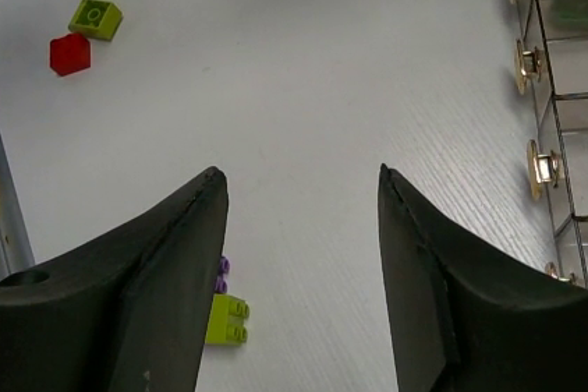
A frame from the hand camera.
If the photo is rotated 180 degrees, on which side of the yellow-green brick at 230,310 does the small green brick at 96,20 appear, right or left? right
Looking at a transparency of this image from its reverse side, is the small green brick at 96,20 to the left or right? right
